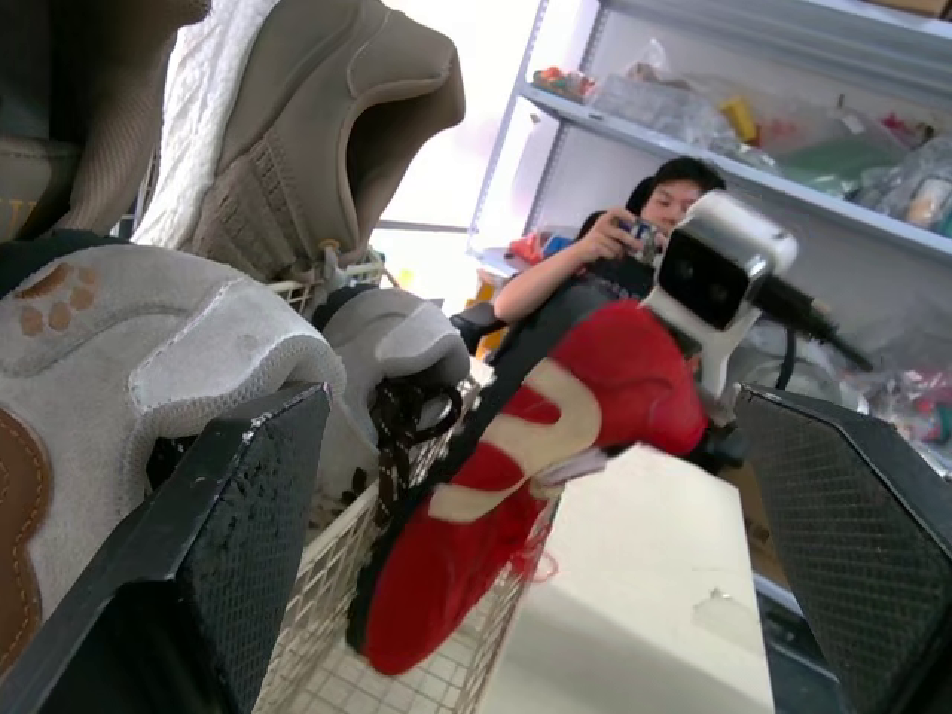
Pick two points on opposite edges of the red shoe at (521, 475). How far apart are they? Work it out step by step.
Physical span ≈ 14.6 cm
Opposite edges: (351, 609), (679, 351)
Span in pixels = √((679 − 351)² + (609 − 351)²) = 417 px
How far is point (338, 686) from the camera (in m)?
0.29
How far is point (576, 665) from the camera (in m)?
0.37
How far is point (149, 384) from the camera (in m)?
0.10
